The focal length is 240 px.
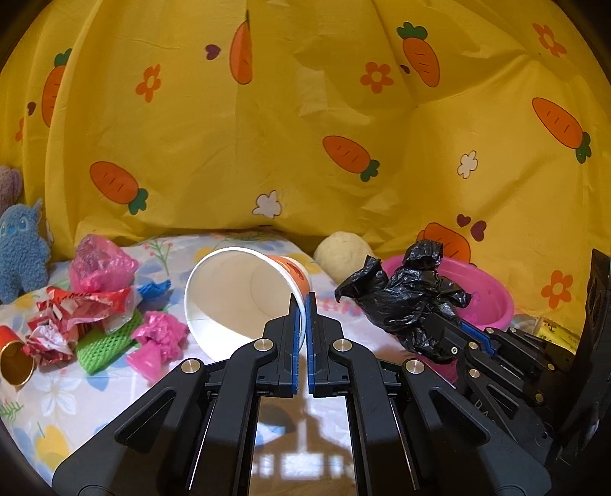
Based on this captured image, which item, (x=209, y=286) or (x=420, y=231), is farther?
(x=420, y=231)

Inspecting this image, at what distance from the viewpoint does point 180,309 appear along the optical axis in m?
0.31

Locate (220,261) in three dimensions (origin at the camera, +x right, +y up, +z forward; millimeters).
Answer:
(-48, -11, 130)

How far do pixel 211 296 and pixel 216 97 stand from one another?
34.8 cm

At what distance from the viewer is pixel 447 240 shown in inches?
19.81

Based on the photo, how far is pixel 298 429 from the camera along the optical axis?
175 millimetres

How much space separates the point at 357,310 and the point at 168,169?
17.25 inches

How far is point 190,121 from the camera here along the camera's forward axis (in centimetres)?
34.3

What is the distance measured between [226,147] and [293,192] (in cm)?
18.9

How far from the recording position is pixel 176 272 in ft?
1.30

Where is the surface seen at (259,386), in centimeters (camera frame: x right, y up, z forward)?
(-1.4, -4.7, 6.5)

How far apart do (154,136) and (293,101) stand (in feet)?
1.04

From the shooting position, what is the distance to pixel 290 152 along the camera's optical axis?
1.609ft

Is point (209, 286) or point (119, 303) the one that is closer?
point (209, 286)

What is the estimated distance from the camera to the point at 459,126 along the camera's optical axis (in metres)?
0.42

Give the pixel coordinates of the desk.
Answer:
(57,401)

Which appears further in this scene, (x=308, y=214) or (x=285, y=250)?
(x=308, y=214)

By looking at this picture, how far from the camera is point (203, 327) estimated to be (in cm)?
13.9

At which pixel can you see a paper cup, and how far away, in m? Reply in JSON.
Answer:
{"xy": [243, 293], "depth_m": 0.155}
